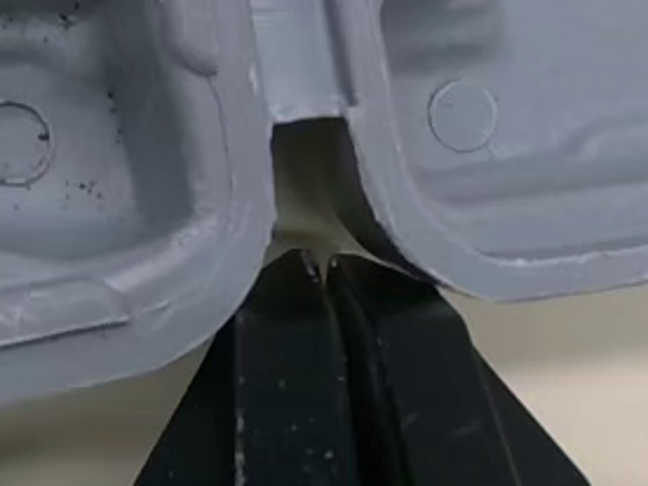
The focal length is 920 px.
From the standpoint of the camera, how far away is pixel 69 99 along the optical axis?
0.293 feet

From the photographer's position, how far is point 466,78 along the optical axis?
0.347 ft

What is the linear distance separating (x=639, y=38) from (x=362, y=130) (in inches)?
2.04

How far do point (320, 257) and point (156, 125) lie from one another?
1.10 inches

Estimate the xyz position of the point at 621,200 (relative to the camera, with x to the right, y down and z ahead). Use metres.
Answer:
(0.031, -0.004, 0.099)

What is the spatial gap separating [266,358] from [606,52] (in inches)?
2.60

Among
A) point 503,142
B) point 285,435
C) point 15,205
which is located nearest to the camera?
point 285,435

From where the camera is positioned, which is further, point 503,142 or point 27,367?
point 503,142

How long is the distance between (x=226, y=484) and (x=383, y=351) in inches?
0.66

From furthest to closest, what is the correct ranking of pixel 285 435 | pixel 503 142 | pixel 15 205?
pixel 503 142, pixel 15 205, pixel 285 435

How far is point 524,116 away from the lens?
109 millimetres

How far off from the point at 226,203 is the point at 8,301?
0.75 inches

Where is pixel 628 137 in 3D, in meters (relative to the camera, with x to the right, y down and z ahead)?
(0.036, -0.013, 0.112)

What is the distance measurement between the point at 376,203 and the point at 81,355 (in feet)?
0.095

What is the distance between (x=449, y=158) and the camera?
0.104 meters

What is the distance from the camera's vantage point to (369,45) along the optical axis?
82 millimetres

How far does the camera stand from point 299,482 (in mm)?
62

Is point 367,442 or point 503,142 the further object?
point 503,142

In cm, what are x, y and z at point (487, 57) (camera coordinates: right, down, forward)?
(1.9, -2.2, 10.7)

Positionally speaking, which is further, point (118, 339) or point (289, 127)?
point (289, 127)

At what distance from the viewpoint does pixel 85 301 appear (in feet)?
0.237

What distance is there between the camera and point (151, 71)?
0.263 feet

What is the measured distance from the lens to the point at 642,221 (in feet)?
0.321
